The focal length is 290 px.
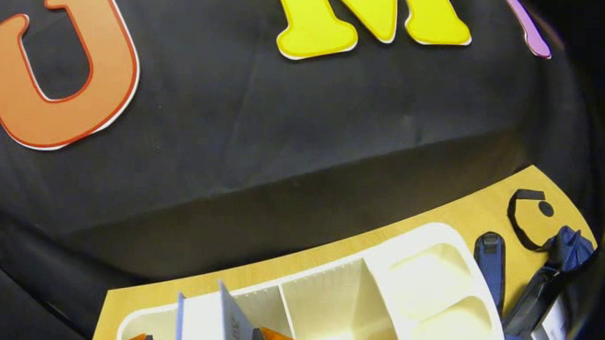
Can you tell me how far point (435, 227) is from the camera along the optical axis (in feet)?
0.837

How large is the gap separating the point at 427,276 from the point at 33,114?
1.770 feet

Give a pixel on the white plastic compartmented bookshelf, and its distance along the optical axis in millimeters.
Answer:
(416,305), 206 millimeters

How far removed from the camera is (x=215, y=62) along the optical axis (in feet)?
1.055

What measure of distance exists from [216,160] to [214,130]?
0.048 meters

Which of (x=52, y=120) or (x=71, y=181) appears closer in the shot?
(x=52, y=120)

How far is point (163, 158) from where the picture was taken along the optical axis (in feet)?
1.149

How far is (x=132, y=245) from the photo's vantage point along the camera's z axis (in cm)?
39.1

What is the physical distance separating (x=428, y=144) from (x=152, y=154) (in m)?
0.425

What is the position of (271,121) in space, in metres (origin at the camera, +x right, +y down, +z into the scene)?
(-0.038, -0.073, 0.370)

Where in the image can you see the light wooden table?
(478, 212)

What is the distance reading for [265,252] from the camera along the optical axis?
46.7cm

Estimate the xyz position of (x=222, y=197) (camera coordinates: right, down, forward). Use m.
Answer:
(-0.116, 0.045, 0.391)

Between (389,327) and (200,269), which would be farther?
(200,269)

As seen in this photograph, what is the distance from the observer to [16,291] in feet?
1.019

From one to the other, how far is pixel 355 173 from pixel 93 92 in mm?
394

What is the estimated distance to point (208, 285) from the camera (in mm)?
423

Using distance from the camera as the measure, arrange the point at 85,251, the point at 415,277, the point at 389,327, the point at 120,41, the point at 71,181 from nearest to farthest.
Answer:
the point at 389,327 < the point at 415,277 < the point at 120,41 < the point at 71,181 < the point at 85,251

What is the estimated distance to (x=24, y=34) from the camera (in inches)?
7.96
